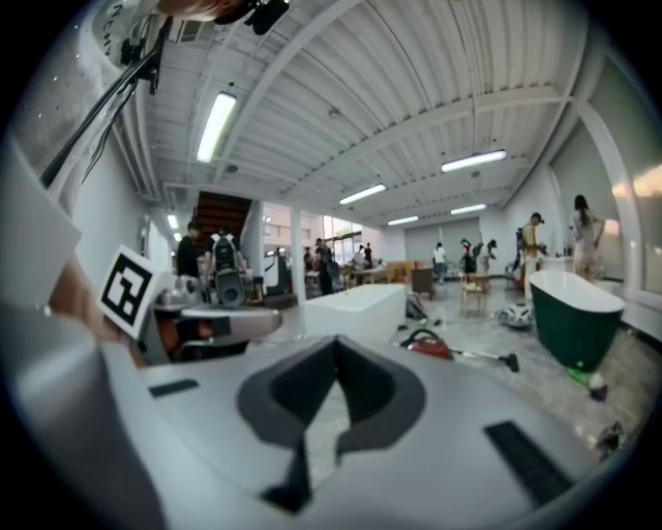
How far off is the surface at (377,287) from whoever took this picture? around 2.52 m
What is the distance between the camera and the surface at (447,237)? around 5.23 m
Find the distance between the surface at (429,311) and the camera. around 2.58 m
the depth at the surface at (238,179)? around 2.79 m
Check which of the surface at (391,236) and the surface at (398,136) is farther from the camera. the surface at (391,236)
